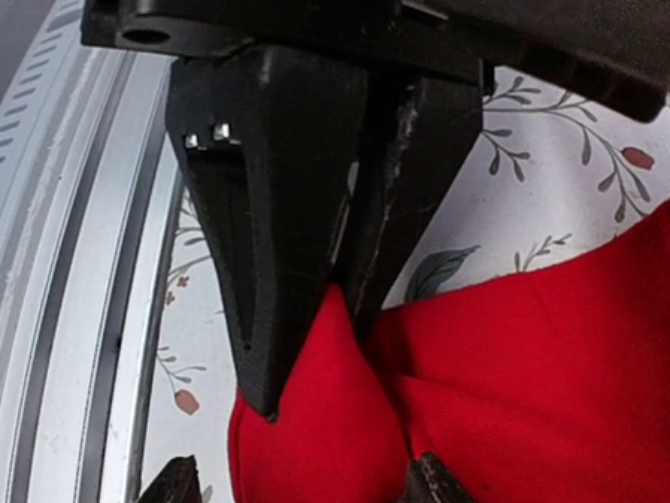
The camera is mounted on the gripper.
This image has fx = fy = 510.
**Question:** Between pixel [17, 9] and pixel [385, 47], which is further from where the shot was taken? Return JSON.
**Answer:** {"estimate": "pixel [17, 9]"}

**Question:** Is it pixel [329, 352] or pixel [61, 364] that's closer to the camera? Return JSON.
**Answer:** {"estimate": "pixel [329, 352]"}

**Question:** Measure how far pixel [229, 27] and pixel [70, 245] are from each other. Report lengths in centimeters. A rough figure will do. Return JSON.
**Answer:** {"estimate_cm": 13}

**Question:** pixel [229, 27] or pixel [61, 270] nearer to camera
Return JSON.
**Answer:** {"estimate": "pixel [229, 27]"}

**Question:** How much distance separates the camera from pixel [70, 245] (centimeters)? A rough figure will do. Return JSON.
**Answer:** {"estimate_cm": 17}

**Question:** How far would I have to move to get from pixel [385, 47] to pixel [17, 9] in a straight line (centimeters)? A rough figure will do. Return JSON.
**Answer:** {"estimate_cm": 33}

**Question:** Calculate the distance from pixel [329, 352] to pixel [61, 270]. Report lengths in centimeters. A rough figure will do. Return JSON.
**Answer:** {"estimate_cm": 12}

